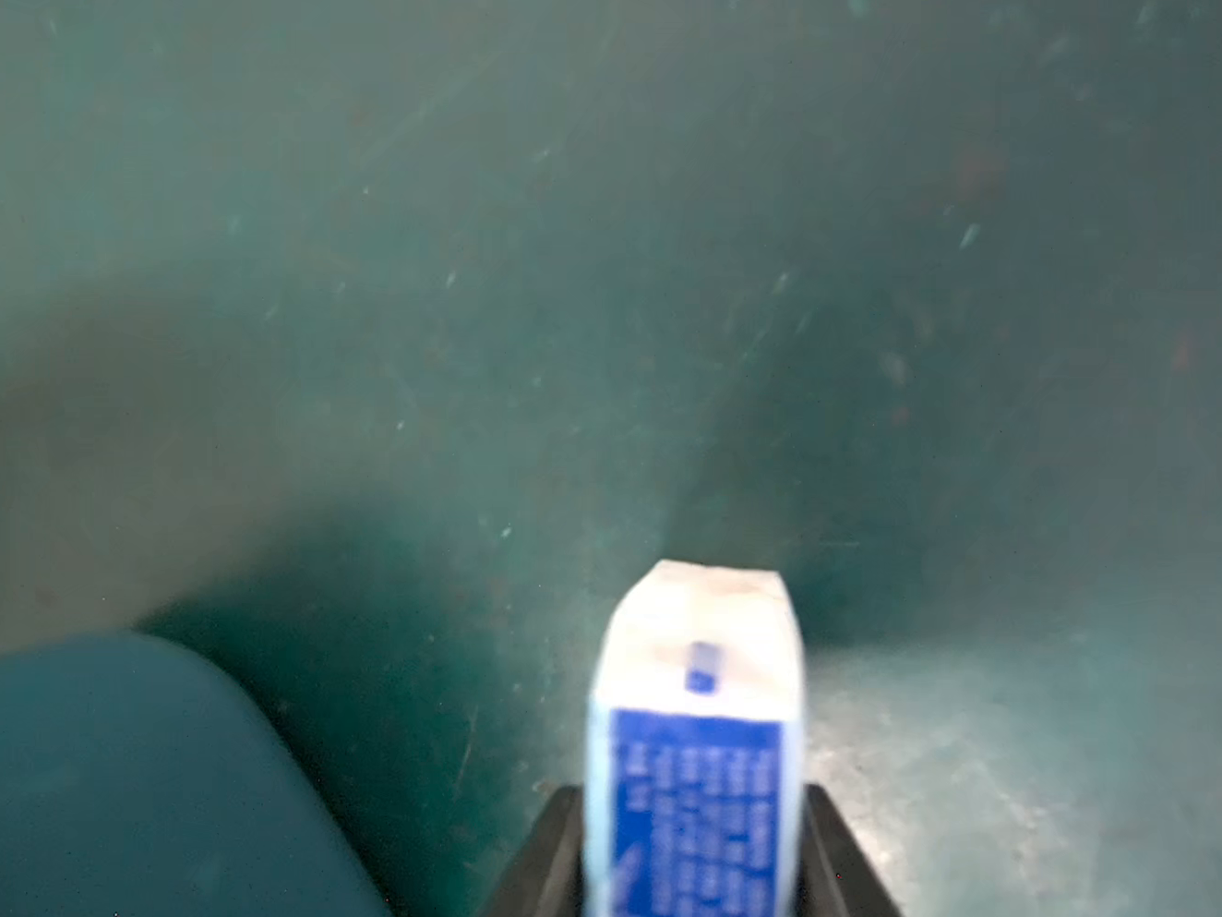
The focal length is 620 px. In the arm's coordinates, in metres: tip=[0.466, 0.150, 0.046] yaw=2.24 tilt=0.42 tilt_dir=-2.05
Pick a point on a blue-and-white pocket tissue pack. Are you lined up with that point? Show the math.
Blue-and-white pocket tissue pack: pixel (694, 693)
Going straight down, the gripper lands at: (663, 837)
Offset right in the image ≈ 0.006 m
Offset up in the image ≈ 0.028 m
Image right, in the arm's axes = (cos(yaw), sin(yaw)) = (cos(2.24), sin(2.24)) = (-0.620, 0.784)
Image up, in the arm's axes = (-sin(yaw), cos(yaw)) = (-0.784, -0.620)
Move = offset right × image right + offset up × image up = 0.006 × (-0.620, 0.784) + 0.028 × (-0.784, -0.620) = (-0.026, -0.013) m
Goal = tip + move = (0.466, 0.150) + (-0.026, -0.013) = (0.440, 0.137) m
Distance to move = √((-0.026)² + (-0.013)²) = 0.029 m
Lined up (within 0.02 m)? 0.029 ≥ 0.02, so no
